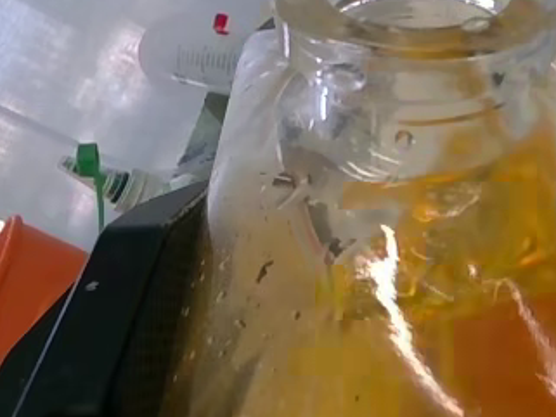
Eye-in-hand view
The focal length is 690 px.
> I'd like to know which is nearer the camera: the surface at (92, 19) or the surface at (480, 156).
The surface at (480, 156).
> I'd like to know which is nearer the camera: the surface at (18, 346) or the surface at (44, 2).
The surface at (18, 346).
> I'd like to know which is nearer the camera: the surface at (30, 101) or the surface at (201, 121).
The surface at (201, 121).
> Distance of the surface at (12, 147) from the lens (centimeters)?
Approx. 71.8 cm.
